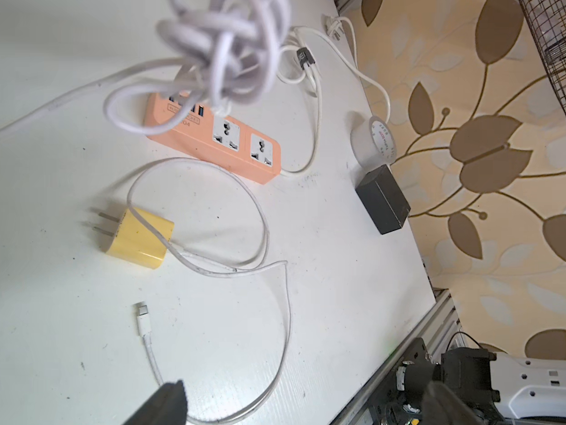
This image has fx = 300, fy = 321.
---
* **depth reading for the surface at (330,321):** 16.4 in
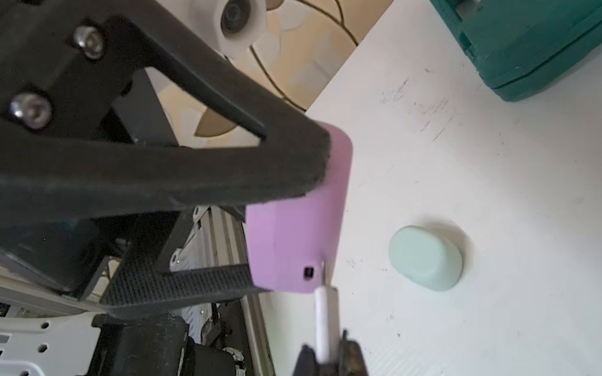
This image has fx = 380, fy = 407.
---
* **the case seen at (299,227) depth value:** 3.9 in
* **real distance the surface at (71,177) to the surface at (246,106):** 1.7 in
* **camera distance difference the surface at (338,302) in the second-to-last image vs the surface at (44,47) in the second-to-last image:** 5.7 in
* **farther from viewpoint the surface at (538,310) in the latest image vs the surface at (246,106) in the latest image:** the surface at (538,310) in the latest image
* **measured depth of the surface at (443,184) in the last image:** 12.8 in
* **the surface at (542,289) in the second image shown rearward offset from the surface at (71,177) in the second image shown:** 6.0 in
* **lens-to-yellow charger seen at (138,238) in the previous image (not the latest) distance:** 10.5 in
